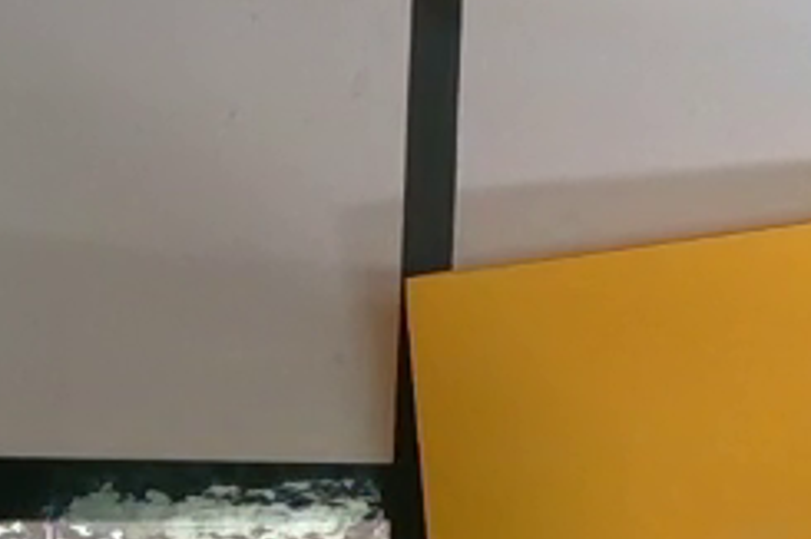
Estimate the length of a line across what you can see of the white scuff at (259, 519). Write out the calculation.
Real size ≈ 2.2 cm
Edges: (57, 519), (382, 519)
Size in pixels = 382 - 57 = 325 px
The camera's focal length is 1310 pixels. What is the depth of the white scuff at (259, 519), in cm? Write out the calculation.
Depth = focal length * real size / size in pixels = 1310 * 2.2 / 325 = 8.9 cm
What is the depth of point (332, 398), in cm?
9.1
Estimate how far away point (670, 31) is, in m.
0.104
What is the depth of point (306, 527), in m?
0.090
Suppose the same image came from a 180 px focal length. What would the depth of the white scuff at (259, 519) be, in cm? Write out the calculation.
Depth = focal length * real size / size in pixels = 180 * 2.2 / 325 = 1.2 cm
